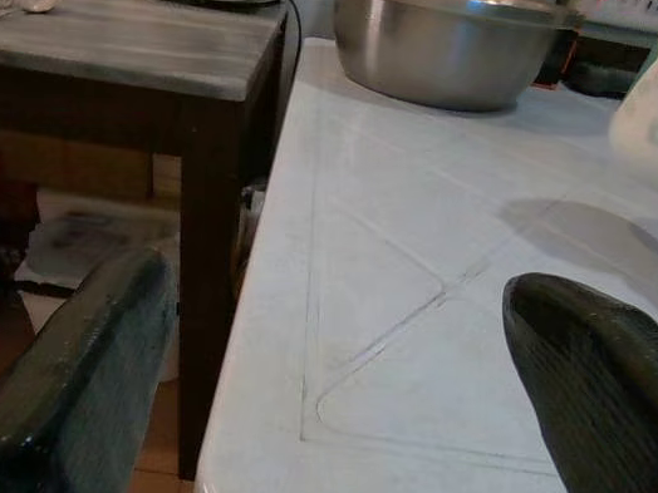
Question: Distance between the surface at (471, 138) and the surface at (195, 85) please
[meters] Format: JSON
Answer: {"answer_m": 0.262}

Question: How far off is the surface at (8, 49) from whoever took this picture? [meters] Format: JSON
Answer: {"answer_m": 0.467}

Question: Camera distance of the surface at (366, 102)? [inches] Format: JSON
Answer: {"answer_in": 20.1}

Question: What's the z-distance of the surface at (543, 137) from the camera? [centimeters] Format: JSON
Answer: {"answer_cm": 51.0}

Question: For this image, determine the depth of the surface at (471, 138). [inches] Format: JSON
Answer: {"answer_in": 18.3}

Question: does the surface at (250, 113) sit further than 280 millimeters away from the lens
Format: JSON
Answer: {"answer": true}

